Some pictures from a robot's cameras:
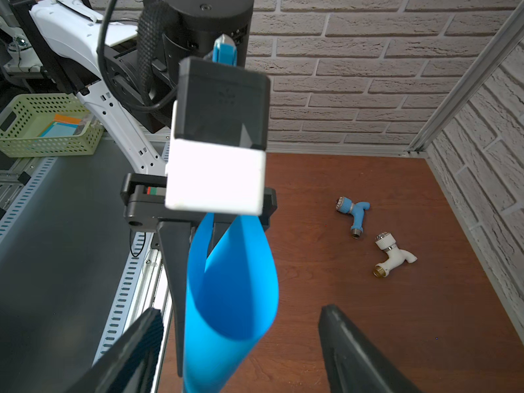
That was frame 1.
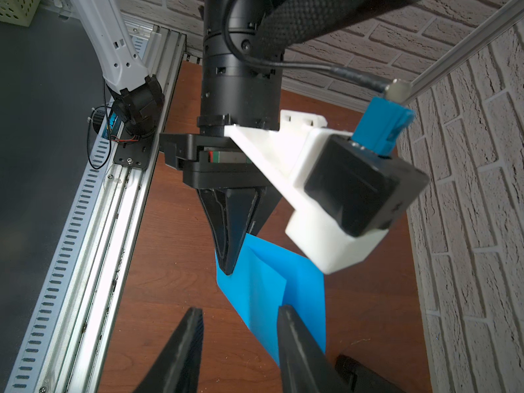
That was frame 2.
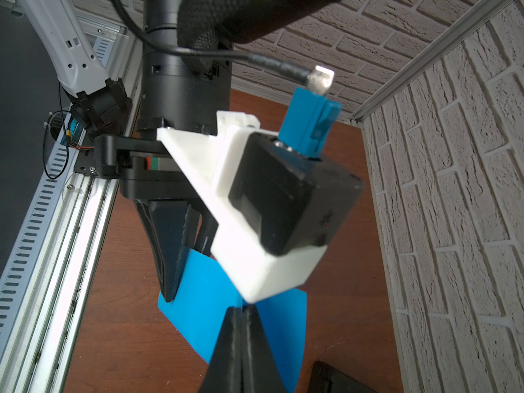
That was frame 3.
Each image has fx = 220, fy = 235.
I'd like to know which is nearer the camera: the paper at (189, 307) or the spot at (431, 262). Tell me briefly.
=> The paper at (189, 307), by the look of it.
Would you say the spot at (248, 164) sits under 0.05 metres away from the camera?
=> No
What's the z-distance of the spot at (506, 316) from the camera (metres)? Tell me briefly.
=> About 0.462 metres.
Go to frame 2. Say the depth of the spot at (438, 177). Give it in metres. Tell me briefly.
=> About 0.656 metres from the camera.
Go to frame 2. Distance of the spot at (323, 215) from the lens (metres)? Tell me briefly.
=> Somewhere near 0.101 metres.
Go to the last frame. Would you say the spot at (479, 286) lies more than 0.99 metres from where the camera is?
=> No
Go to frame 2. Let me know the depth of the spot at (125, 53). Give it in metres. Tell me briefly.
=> Depth: 0.346 metres.
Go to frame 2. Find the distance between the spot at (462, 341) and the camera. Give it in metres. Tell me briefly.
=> I'd say 0.546 metres.
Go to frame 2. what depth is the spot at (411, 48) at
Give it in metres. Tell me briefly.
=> I'd say 0.643 metres.
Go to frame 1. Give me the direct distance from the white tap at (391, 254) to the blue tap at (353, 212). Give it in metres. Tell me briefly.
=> I get 0.121 metres.
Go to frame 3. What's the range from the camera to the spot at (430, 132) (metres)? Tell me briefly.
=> 0.631 metres or so.
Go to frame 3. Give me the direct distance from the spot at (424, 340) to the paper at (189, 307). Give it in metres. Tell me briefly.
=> Roughly 0.658 metres in a straight line.
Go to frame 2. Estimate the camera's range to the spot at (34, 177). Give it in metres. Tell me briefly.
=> It's roughly 0.403 metres from the lens.
